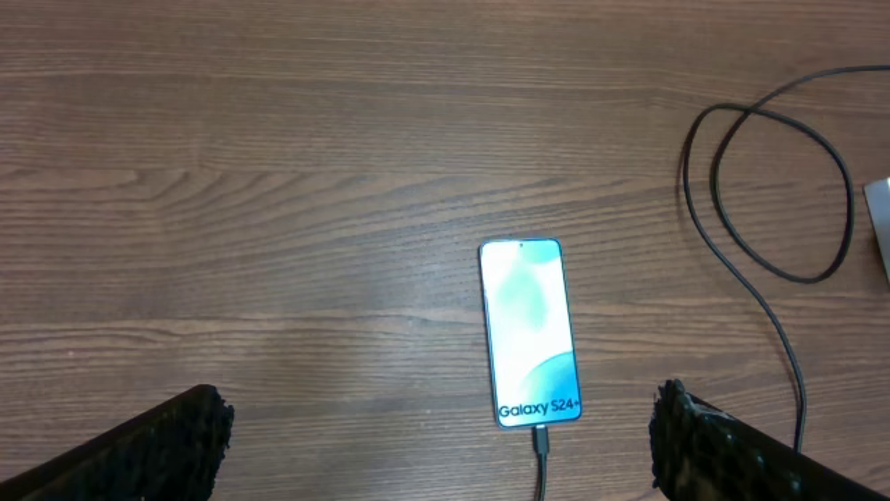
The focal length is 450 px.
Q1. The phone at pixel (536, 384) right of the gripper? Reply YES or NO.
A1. YES

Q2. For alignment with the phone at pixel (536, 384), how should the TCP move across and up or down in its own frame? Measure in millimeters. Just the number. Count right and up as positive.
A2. [76, -196]

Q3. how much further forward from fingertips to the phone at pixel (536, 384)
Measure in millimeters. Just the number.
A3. 222

